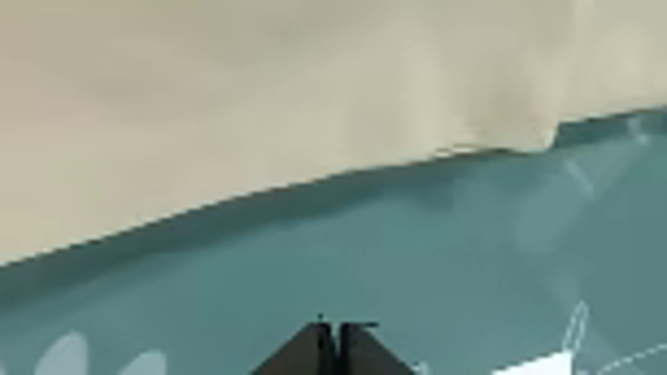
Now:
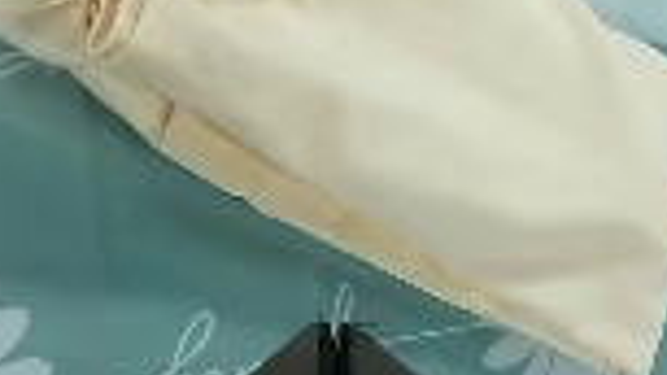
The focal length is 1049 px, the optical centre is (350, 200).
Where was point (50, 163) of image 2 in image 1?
[255, 201]
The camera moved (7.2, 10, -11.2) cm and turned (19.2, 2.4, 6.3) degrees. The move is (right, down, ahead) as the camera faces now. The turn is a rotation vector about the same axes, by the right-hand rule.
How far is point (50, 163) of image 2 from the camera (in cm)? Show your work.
Same point in image 1: (255, 201)
Lens distortion: small
Corrected for the turn = (255, 201) rotated by (-19.2, -2.4, -6.3) degrees = (224, 581)
Shift in y = 581 - 163 = 418 px
Pixels from centre = 581 - 200 = 381 px
Depth = (focal length · move down - pixels from centre · move ahead) / shift = (1049 · 10 - 381 · (-11.2)) / 418 = (10490 - (-4267.2)) / 418 = 14757.2 / 418 = 35.3 cm
